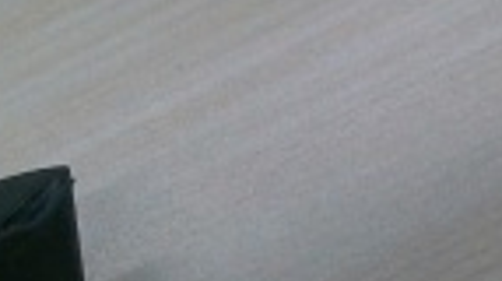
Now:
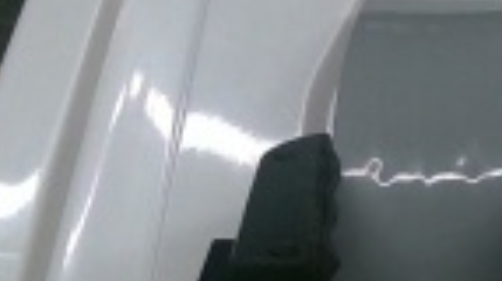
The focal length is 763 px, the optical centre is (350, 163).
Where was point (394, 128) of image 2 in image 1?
out of view
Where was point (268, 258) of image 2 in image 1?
on the gripper
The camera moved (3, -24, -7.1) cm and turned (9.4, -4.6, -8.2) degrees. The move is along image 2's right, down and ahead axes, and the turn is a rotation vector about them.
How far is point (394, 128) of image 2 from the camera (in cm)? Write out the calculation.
In image 1: out of view, so can't triangulate
Estimated depth ≈ 10.6 cm
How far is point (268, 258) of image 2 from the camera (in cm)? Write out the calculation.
In image 1: it moves with the camera, so can't triangulate
Estimated depth ≈ 7.7 cm
